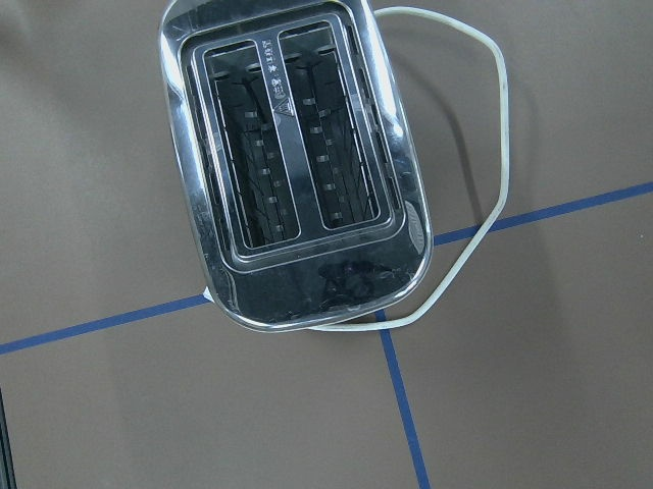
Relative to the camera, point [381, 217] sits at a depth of 30.3 cm.
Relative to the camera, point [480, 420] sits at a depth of 45.9 cm.
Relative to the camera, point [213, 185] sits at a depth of 31.5 cm.
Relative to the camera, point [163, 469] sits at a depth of 47.1 cm.
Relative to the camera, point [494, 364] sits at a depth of 46.5 cm.
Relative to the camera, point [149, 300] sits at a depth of 49.2 cm.
